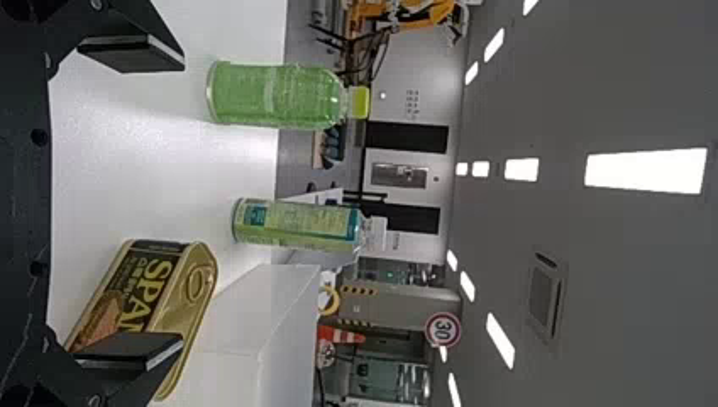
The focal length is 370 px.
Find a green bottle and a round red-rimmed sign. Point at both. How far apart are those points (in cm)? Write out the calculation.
Green bottle: pixel (290, 97), depth ~ 34.4 cm
Round red-rimmed sign: pixel (442, 331), depth ~ 470.3 cm
Difference in the image plane ~ 209.8 cm
Depth difference = 470.3 - 34.4 = 435.9 cm
Distance = sqrt(difference in the image plane**2 + depth difference**2) = sqrt(209.8**2 + 435.9**2) = 483.8 cm
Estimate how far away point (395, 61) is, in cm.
1017.9
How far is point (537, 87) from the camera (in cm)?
487.5
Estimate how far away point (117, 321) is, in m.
0.218
